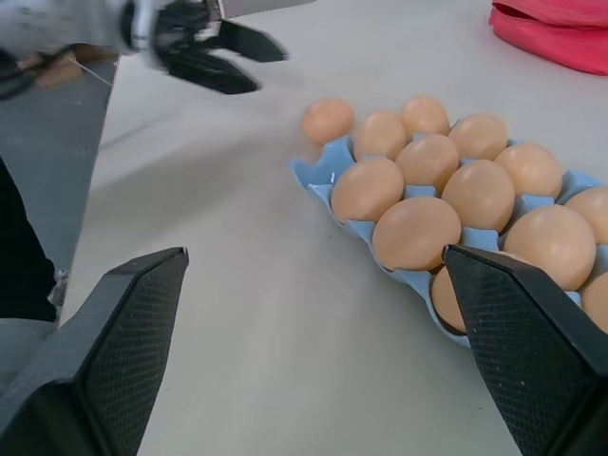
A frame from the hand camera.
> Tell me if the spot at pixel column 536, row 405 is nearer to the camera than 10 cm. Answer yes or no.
Yes.
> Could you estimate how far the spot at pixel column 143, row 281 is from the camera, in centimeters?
7.4 cm.
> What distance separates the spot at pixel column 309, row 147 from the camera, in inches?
13.4 in.
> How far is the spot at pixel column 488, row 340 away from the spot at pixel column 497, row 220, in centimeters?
14.4 cm.
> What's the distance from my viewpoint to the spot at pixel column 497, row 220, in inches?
8.0 in.
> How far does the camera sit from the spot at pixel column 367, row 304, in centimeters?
21.9 cm.
